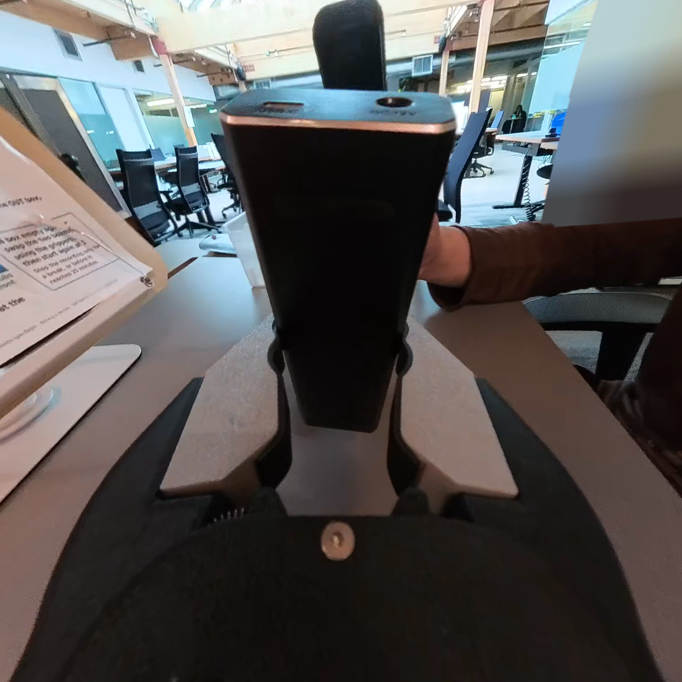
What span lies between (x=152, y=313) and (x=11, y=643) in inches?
14.54

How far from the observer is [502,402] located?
0.271 ft

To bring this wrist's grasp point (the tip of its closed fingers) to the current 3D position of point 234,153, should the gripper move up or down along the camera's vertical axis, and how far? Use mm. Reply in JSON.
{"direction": "up", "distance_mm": 27}

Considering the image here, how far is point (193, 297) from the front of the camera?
1.535 feet

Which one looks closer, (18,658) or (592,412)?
(18,658)

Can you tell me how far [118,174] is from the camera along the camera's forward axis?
284.7cm

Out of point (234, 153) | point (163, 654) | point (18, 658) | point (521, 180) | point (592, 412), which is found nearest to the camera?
point (163, 654)

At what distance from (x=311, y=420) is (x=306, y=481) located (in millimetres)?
63

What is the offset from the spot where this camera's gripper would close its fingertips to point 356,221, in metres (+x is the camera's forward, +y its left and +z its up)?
(-0.080, -0.004, 0.015)

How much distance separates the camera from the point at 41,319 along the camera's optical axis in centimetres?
21.3

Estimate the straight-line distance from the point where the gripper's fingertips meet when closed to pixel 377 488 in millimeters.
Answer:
123

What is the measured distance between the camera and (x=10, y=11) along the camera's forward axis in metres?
4.348

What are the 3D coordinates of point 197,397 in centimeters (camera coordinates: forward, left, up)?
(8.4, 4.2, -1.7)

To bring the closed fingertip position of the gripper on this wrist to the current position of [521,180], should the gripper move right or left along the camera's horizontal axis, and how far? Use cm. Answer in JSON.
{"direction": "right", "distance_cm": 206.4}

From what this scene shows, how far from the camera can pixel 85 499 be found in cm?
20.4

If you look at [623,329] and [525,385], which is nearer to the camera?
[525,385]

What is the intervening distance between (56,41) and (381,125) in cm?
846.3

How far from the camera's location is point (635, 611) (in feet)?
0.150

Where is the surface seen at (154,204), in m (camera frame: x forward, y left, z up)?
(2.508, 1.636, 1.200)

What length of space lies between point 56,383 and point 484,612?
1.388 ft

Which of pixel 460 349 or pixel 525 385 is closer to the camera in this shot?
pixel 525 385

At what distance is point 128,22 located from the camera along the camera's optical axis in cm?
499.0

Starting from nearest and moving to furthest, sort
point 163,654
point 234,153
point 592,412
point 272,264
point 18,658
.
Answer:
1. point 163,654
2. point 234,153
3. point 272,264
4. point 18,658
5. point 592,412

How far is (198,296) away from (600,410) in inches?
20.39

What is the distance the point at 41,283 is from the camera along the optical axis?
0.226 meters

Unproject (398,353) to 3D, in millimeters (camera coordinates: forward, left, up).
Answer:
(118, -24, -5)
